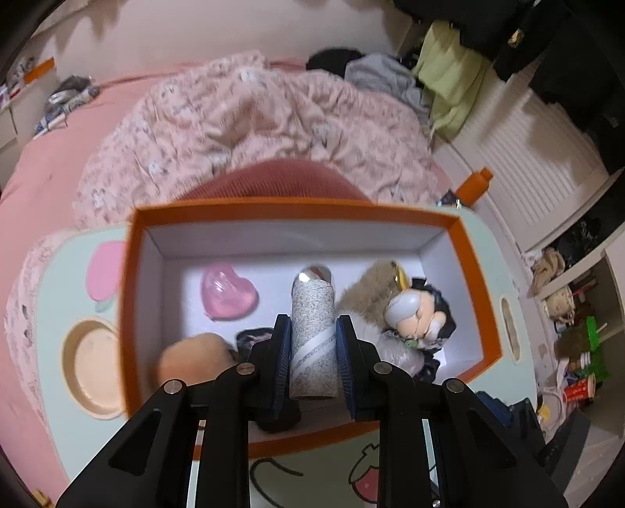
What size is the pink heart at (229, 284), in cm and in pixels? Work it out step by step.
Physical size ≈ 4.0 cm
Edges: (229, 264), (229, 321)
Size in the image = 321 − 264 = 57 px
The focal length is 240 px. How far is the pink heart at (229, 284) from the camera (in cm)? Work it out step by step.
Depth = focal length × physical size / size in the image = 240 × 4.0 / 57 = 16.8 cm
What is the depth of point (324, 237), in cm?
17.4
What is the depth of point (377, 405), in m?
0.06
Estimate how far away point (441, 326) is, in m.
0.14
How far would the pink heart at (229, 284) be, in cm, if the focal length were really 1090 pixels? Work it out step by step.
Depth = focal length × physical size / size in the image = 1090 × 4.0 / 57 = 76.5 cm
